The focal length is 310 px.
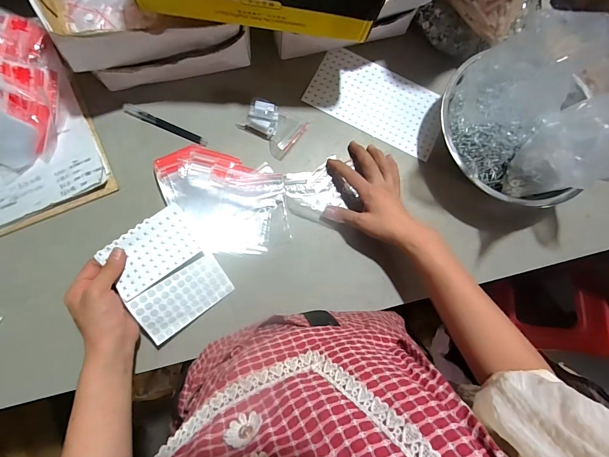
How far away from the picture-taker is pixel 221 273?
0.45 metres

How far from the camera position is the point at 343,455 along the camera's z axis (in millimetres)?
188

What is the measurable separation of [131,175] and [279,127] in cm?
23.7

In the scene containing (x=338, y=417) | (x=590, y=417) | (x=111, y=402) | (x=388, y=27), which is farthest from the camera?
(x=388, y=27)

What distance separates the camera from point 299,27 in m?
0.40

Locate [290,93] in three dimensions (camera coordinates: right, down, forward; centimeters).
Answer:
(-2.3, -22.4, 51.5)

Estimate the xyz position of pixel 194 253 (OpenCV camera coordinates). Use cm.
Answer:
(-14.6, 3.3, 41.4)

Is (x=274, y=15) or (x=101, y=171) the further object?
(x=101, y=171)

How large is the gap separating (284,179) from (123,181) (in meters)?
0.24

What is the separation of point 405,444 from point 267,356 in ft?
0.41

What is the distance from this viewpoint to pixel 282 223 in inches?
18.89

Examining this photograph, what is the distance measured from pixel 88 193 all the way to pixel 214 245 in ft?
0.67

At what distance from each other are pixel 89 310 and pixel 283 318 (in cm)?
23.1

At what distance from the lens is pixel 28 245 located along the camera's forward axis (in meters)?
0.45

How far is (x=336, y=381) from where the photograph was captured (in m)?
0.23

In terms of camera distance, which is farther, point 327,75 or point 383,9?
point 327,75

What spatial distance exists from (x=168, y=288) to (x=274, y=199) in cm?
19.6

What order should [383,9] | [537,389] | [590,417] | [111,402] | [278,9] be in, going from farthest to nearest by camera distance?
1. [383,9]
2. [278,9]
3. [111,402]
4. [537,389]
5. [590,417]

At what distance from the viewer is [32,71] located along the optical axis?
43.4 centimetres

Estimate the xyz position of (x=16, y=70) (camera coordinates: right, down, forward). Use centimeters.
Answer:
(-39.5, -21.6, 42.5)

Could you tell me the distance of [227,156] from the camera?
1.507ft

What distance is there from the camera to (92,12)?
1.375ft

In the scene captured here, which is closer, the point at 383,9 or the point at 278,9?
the point at 278,9
